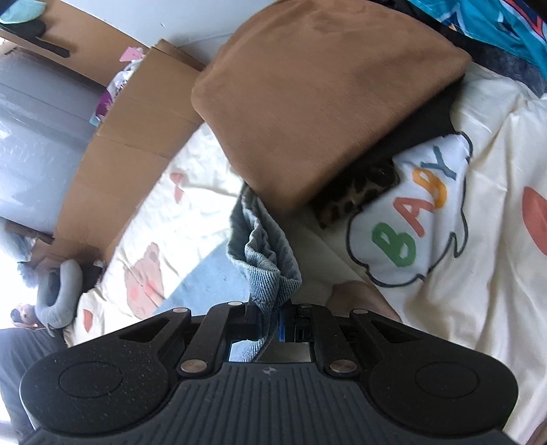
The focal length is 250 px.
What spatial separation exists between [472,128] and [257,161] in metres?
0.21

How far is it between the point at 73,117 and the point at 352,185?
717 millimetres

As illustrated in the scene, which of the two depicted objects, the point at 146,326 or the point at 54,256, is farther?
the point at 54,256

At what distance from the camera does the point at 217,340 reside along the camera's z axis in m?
0.07

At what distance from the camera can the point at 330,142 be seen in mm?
198

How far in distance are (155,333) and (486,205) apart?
233 mm

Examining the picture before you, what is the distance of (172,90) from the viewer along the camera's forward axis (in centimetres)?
38.6

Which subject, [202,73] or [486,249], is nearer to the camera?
[486,249]

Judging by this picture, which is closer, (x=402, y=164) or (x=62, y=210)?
(x=402, y=164)

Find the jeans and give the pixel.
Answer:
(264, 253)

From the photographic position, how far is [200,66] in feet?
1.24

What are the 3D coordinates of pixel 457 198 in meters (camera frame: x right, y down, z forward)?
(0.159, -0.028, 0.169)

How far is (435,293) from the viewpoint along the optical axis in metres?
0.17

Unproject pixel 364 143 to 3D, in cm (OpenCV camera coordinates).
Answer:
(7.8, -7.2, 18.8)

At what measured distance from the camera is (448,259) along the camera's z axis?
169mm

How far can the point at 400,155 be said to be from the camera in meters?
0.21

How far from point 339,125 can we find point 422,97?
0.266 ft

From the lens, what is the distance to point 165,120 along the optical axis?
44.3cm

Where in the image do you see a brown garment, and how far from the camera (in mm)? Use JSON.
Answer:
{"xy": [324, 103], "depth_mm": 195}
